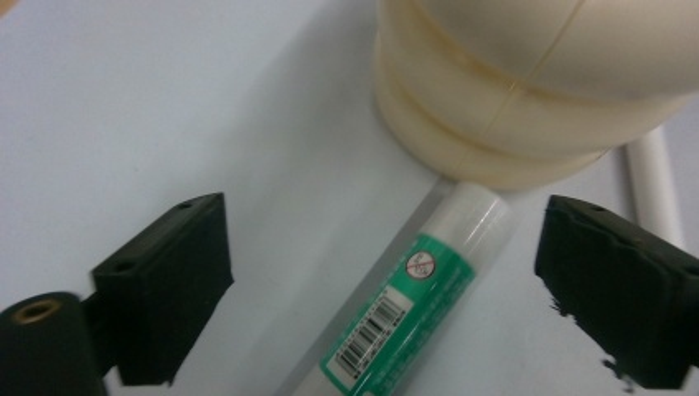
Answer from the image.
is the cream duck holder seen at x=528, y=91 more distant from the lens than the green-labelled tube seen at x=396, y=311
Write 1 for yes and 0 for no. 0
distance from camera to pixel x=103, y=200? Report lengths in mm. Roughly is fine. 151mm
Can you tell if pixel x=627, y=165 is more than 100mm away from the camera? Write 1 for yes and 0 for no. 1
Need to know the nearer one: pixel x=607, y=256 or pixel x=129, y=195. pixel x=607, y=256
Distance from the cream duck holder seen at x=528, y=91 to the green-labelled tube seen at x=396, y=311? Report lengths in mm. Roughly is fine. 74mm
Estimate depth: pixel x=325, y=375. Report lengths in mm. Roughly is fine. 112mm
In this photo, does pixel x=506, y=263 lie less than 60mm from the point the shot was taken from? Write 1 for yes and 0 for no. 0
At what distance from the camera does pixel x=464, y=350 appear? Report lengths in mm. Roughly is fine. 134mm
